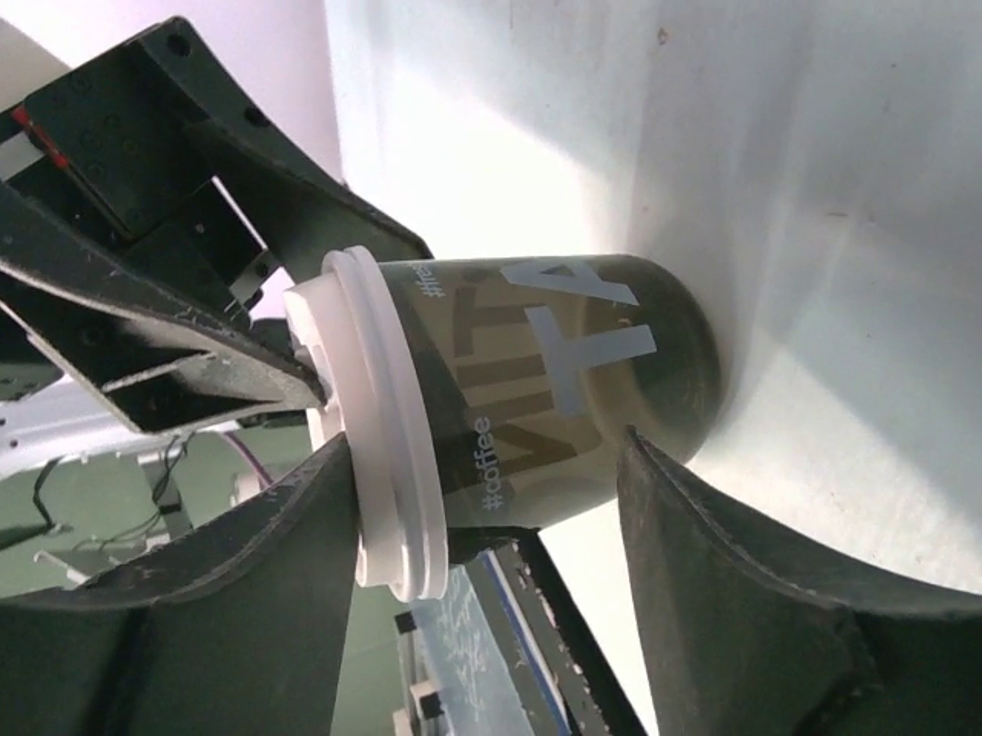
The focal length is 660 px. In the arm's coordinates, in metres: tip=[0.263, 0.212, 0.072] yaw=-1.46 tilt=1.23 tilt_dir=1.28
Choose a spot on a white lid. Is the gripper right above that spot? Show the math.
White lid: at (346, 325)
Going straight down, the gripper lands at: (573, 425)
Offset right in the image ≈ -0.019 m
Offset up in the image ≈ 0.025 m
Image right, in the arm's axes = (cos(yaw), sin(yaw)) = (cos(-1.46), sin(-1.46)) = (0.111, -0.994)
Image up, in the arm's axes = (-sin(yaw), cos(yaw)) = (0.994, 0.111)
Move = offset right · image right + offset up · image up = -0.019 · (0.111, -0.994) + 0.025 · (0.994, 0.111) = (0.023, 0.022) m
Target = tip + move = (0.263, 0.212) + (0.023, 0.022) = (0.286, 0.234) m
Length of the move = √(0.023² + 0.022²) = 0.032 m
Lined up (within 0.02 m)? 0.032 ≥ 0.02, so no
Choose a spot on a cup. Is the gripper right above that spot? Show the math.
Cup: at (494, 361)
Going straight down, the gripper lands at: (573, 425)
Offset right in the image ≈ -0.007 m
Offset up in the image ≈ 0.017 m
Image right, in the arm's axes = (cos(yaw), sin(yaw)) = (cos(-1.46), sin(-1.46)) = (0.111, -0.994)
Image up, in the arm's axes = (-sin(yaw), cos(yaw)) = (0.994, 0.111)
Move = offset right · image right + offset up · image up = -0.007 · (0.111, -0.994) + 0.017 · (0.994, 0.111) = (0.016, 0.009) m
Target = tip + move = (0.263, 0.212) + (0.016, 0.009) = (0.279, 0.221) m
Length of the move = √(0.016² + 0.009²) = 0.018 m
Lined up (within 0.02 m)? 0.018 < 0.02, so yes
